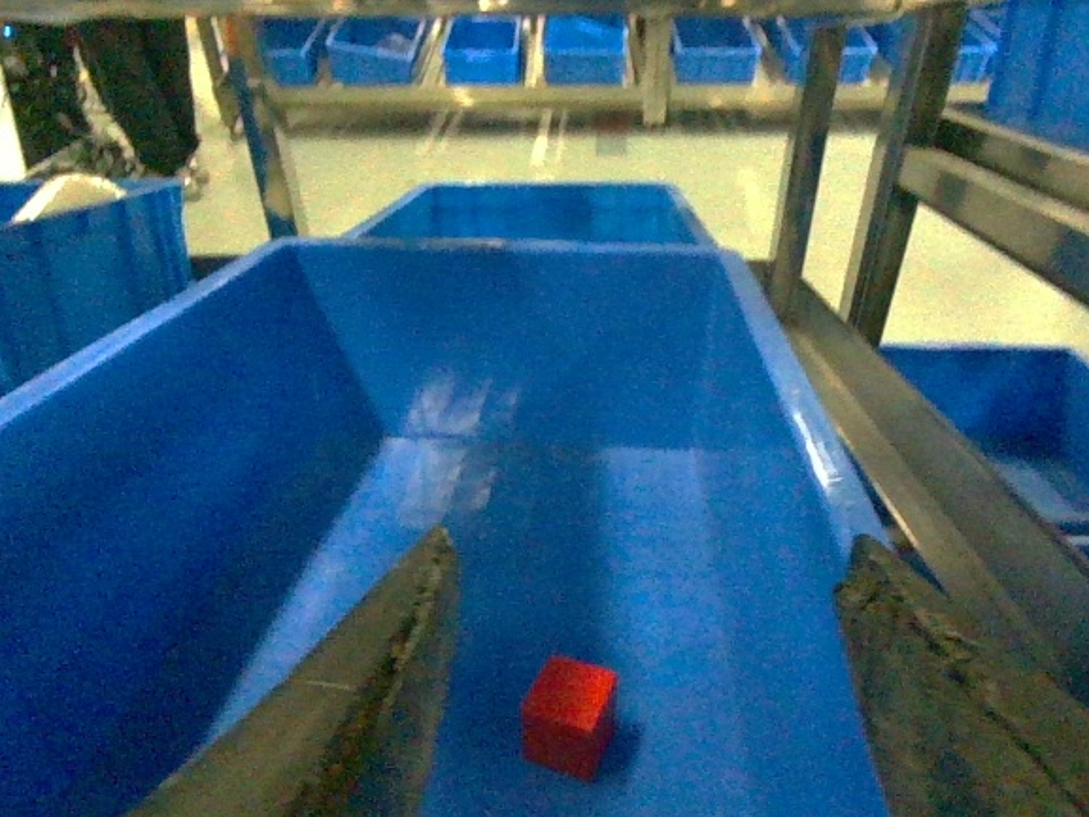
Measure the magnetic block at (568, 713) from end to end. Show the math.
Actual size ~ 5.0 cm
Edges: (551, 768), (586, 662)
Apparent size = sqrt((586 - 551)**2 + (768 - 662)**2) = 112 px
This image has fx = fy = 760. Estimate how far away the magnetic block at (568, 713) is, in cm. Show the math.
Depth = focal length * actual size / apparent size = 760 * 5.0 / 112 = 33.9 cm
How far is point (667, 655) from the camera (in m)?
0.420
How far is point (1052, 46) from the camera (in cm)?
80.7
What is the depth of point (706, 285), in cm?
56.2
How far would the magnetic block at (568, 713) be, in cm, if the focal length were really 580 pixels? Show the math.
Depth = focal length * actual size / apparent size = 580 * 5.0 / 112 = 25.9 cm
